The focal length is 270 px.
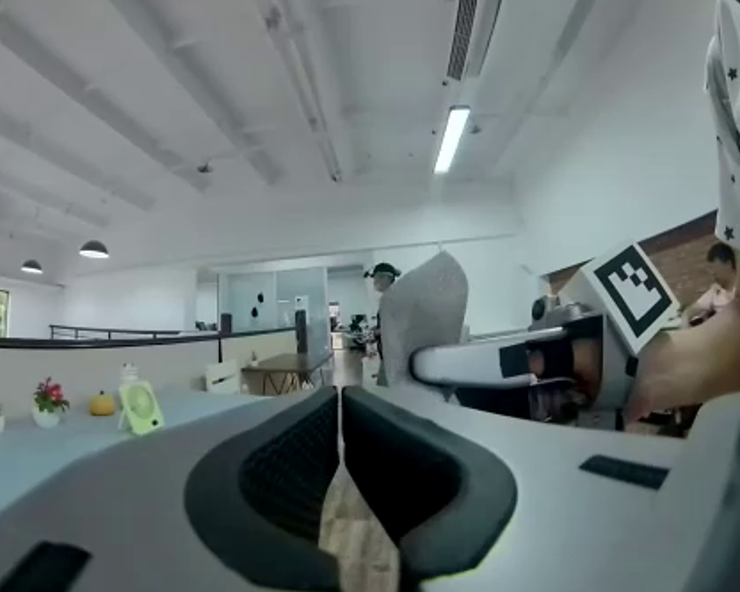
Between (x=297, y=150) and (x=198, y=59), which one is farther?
(x=297, y=150)

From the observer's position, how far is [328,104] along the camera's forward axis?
2.386 m

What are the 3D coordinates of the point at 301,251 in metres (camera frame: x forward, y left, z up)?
(4.190, 1.106, 0.713)

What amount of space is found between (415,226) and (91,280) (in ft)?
23.029

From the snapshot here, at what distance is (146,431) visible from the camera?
622mm

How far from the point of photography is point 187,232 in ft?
13.890

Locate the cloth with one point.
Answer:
(426, 319)

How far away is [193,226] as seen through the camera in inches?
166.84

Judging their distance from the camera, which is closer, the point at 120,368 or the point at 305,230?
the point at 120,368

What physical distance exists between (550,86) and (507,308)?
3.027 m

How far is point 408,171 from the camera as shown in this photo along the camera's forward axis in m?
4.181

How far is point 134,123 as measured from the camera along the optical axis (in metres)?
2.240

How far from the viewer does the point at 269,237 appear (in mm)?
4222

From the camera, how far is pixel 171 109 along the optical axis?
2.219 meters

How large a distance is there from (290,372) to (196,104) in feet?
9.470

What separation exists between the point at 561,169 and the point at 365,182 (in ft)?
9.553

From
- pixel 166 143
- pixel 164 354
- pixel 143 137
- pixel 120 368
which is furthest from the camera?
pixel 166 143

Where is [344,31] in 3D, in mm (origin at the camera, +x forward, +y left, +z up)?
(1660, 153, 2301)
